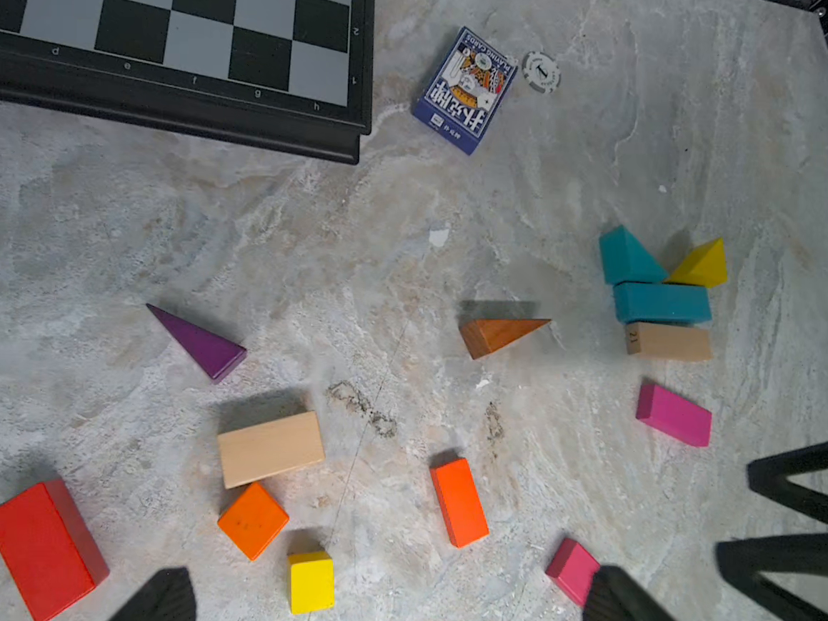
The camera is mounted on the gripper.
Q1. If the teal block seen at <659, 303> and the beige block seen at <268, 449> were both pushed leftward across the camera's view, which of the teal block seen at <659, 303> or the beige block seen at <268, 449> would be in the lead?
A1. The beige block.

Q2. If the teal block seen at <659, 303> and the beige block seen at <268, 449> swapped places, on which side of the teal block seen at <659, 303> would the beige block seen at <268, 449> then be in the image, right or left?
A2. Right.

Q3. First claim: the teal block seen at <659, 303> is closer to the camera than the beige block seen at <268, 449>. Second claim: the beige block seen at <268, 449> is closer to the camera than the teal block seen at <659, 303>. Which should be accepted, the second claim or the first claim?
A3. The second claim.

